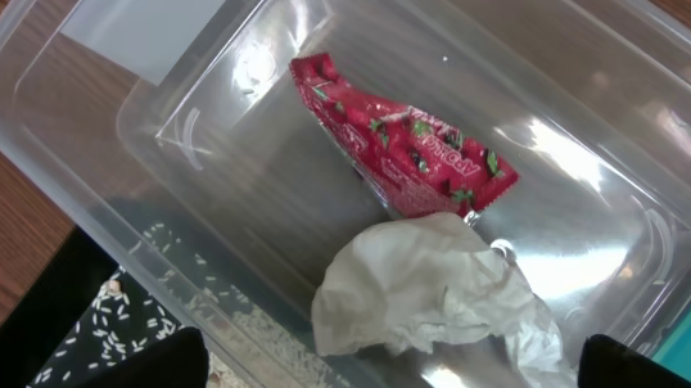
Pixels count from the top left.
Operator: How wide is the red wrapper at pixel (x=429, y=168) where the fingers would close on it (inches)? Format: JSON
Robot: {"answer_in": 1.8}
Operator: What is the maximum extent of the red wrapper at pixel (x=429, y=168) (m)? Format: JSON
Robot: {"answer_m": 0.116}
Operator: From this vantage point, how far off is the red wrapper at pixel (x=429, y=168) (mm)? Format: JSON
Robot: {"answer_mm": 218}
